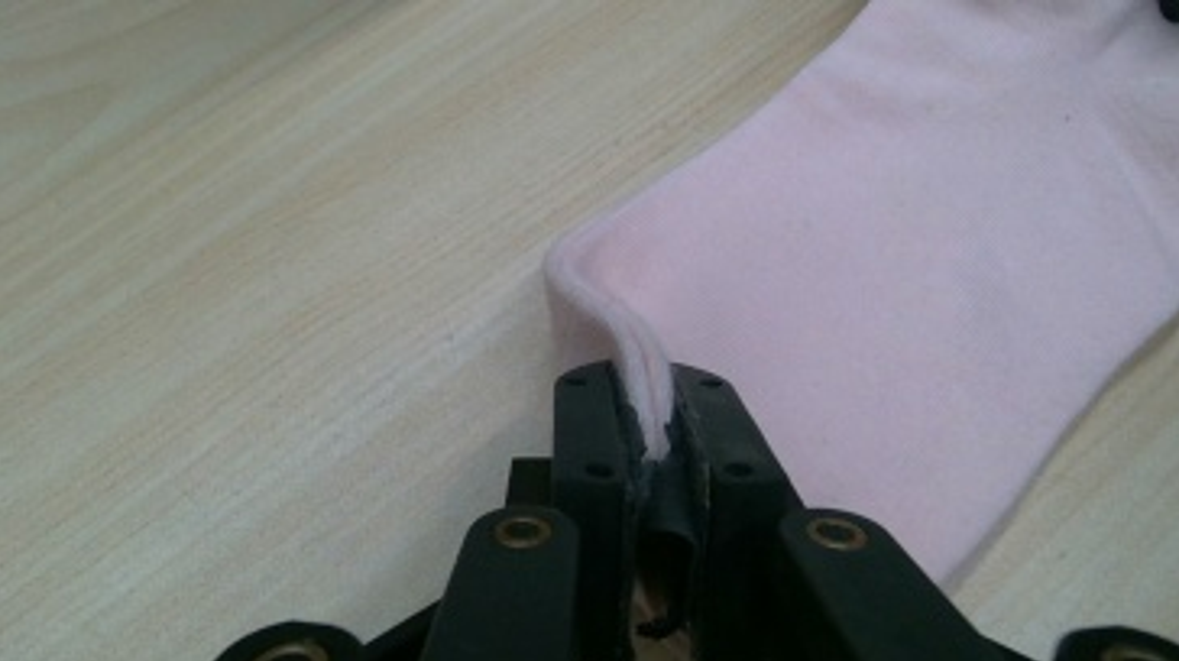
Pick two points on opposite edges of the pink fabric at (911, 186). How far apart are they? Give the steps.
Physical span ~ 7.9 cm
Edges: (795, 77), (1109, 373)
Span in pixels = sqrt((1109 - 795)**2 + (373 - 77)**2) = 432 px
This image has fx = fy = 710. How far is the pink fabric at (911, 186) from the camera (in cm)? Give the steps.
Distance = focal length * physical span / span in pixels = 710 * 7.9 / 432 = 13.0 cm
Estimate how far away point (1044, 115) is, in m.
0.136
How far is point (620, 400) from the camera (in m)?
0.091
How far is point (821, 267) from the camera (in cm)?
12.1
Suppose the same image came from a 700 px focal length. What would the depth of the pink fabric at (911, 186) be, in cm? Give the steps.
Distance = focal length * physical span / span in pixels = 700 * 7.9 / 432 = 12.8 cm
